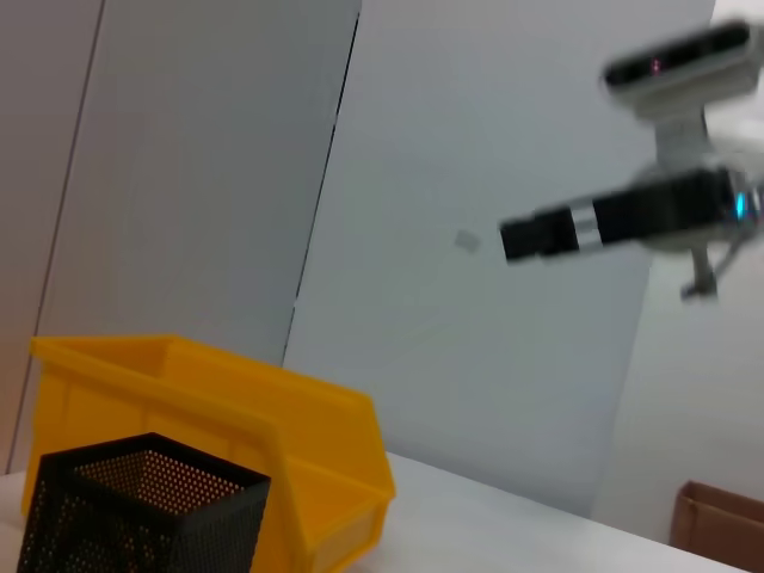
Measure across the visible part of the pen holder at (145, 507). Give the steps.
Actual size ≈ 9.8 cm
Opposite edges: (32, 503), (266, 503)
Size in the image = 266 - 32 = 234 px
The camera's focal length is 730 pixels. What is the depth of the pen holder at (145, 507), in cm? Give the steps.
Distance = focal length · actual size / size in the image = 730 · 9.8 / 234 = 30.6 cm
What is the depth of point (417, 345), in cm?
89.6
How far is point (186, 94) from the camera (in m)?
0.642
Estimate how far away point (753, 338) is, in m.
2.813
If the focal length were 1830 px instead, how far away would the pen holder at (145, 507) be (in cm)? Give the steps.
Distance = focal length · actual size / size in the image = 1830 · 9.8 / 234 = 76.6 cm
